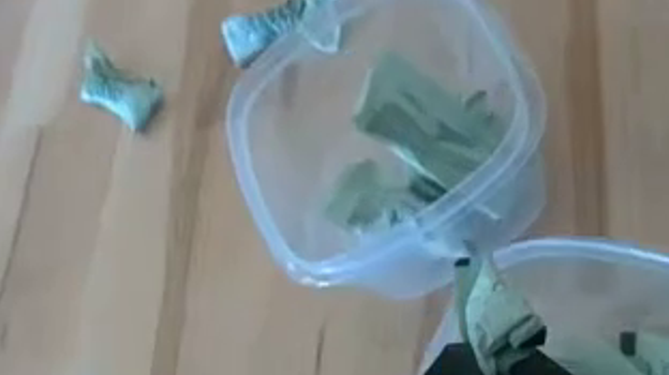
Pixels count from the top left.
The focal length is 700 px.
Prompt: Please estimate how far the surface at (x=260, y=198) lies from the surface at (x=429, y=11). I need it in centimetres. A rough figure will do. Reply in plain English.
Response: Straight-line distance, the surface at (x=260, y=198) to the surface at (x=429, y=11): 12 cm.

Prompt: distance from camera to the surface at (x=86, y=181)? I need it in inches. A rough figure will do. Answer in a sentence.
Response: Along the camera's viewing axis, the surface at (x=86, y=181) is 13 in out.

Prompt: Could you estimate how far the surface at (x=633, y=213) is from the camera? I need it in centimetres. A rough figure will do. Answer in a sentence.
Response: From the viewpoint of this photo, the surface at (x=633, y=213) is 20 cm away.

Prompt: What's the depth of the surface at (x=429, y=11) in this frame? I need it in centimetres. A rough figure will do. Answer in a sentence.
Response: From the viewpoint of this photo, the surface at (x=429, y=11) is 28 cm away.

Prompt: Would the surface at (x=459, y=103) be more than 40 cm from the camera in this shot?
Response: no

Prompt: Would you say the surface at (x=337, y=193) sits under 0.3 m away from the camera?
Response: yes

